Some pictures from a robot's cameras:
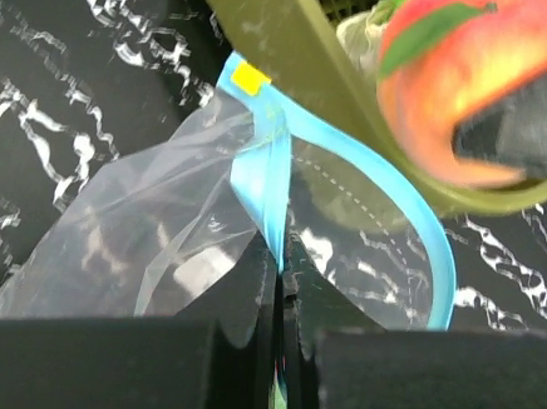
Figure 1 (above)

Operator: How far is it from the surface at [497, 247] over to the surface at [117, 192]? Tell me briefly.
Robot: 331 millimeters or so.
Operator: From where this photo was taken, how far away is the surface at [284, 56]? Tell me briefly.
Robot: Somewhere near 302 millimeters.
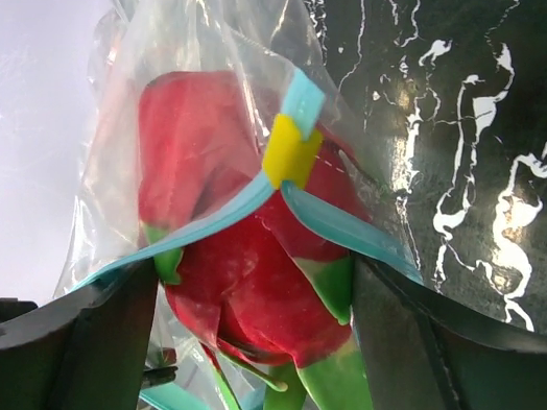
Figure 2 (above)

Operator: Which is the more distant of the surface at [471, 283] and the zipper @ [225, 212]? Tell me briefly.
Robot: The surface at [471, 283] is more distant.
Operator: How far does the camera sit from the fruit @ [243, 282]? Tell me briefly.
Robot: It's roughly 135 millimeters from the lens.
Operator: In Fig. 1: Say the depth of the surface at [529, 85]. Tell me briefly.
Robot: I'd say 138 millimeters.
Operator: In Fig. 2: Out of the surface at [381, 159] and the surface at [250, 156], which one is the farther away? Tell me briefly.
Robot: The surface at [381, 159] is more distant.
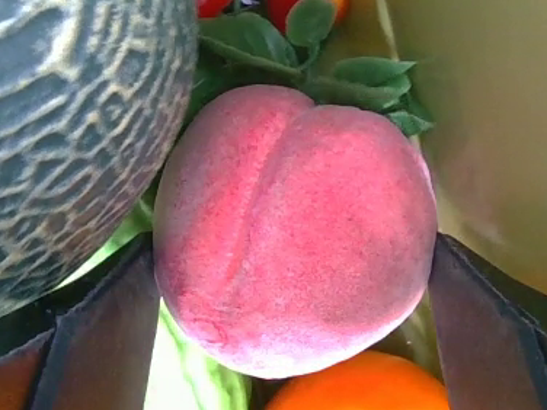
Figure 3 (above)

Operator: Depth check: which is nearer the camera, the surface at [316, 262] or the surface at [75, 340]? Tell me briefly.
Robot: The closer one is the surface at [75, 340].
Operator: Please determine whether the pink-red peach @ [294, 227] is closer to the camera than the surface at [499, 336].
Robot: no
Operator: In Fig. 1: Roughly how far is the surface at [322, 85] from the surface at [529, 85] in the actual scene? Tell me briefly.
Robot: My estimate is 146 millimeters.
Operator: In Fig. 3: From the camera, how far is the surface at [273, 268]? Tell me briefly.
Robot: It's about 120 millimeters away.
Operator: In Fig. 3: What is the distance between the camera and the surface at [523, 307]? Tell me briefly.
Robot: Roughly 93 millimeters.
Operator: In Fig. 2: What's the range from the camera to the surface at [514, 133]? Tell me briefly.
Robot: The surface at [514, 133] sits about 228 millimeters away.
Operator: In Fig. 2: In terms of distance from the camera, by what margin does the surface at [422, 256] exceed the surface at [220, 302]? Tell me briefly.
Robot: Estimated 161 millimeters.
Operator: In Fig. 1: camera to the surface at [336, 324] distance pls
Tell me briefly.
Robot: That's 85 millimeters.
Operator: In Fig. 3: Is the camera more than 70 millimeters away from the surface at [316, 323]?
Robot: yes
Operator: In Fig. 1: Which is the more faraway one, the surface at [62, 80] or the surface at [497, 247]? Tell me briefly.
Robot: The surface at [497, 247].
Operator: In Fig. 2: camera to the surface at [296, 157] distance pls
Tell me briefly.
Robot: Roughly 116 millimeters.
